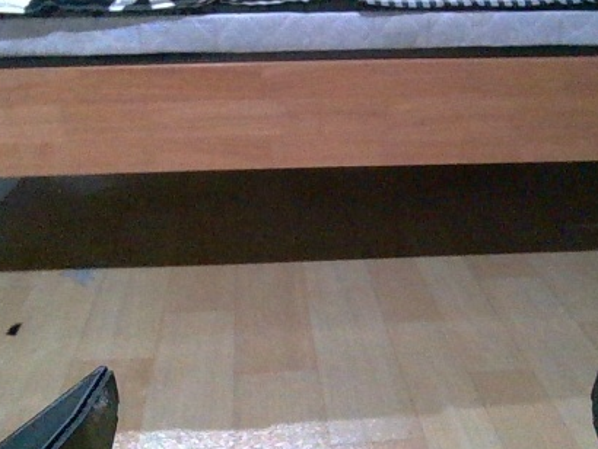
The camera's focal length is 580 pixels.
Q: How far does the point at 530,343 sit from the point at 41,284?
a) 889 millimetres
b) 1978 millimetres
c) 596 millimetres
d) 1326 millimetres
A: a
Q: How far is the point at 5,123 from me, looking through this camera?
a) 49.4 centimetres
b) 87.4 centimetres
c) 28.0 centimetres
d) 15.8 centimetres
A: b
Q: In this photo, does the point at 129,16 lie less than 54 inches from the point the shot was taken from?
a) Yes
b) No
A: a
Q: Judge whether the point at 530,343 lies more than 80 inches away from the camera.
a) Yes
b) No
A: b
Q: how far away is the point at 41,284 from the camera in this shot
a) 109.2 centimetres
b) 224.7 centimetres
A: a
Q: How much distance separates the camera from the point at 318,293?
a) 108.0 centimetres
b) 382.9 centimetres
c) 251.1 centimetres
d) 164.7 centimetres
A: a
